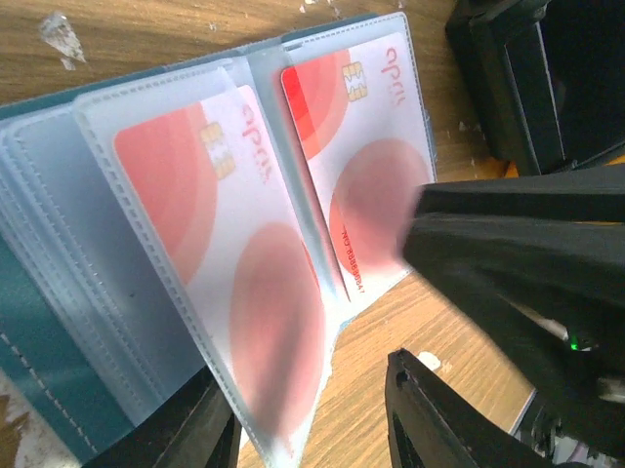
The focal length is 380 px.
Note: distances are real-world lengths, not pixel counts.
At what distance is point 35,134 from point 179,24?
48mm

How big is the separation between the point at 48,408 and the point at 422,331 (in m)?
0.168

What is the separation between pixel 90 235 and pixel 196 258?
0.076 feet

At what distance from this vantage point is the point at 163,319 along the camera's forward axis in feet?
0.302

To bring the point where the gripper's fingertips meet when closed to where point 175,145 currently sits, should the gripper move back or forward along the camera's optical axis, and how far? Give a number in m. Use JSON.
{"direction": "back", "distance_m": 0.023}

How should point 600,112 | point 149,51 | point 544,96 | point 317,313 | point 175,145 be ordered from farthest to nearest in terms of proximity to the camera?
point 600,112 → point 544,96 → point 317,313 → point 149,51 → point 175,145

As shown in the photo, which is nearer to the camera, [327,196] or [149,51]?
[149,51]

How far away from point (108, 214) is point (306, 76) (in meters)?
0.068

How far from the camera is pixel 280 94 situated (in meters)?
0.110

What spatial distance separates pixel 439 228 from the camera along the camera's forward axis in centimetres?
9.9

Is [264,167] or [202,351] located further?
[264,167]

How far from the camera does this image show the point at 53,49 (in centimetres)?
7.9

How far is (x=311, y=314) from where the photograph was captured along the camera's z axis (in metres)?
0.114

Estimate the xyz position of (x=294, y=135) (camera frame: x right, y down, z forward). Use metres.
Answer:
(-0.005, -0.031, 0.115)

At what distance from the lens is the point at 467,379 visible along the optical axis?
0.828ft

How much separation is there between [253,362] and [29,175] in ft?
0.191

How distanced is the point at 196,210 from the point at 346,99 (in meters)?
0.071

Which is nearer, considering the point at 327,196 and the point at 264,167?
the point at 264,167

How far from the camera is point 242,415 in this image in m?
0.083

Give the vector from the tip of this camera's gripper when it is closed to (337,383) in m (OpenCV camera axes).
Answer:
(0.010, 0.025, 0.059)

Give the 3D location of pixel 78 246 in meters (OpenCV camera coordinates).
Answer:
(-0.047, 0.002, 0.077)

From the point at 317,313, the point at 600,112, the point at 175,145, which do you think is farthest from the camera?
the point at 600,112

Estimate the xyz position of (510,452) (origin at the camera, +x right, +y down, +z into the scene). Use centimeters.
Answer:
(2.7, 2.9, 5.1)

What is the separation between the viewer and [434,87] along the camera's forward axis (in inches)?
7.64

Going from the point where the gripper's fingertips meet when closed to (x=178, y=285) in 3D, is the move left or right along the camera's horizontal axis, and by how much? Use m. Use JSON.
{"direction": "left", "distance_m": 0.025}

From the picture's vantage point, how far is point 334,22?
0.130m

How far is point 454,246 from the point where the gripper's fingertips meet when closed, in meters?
0.048
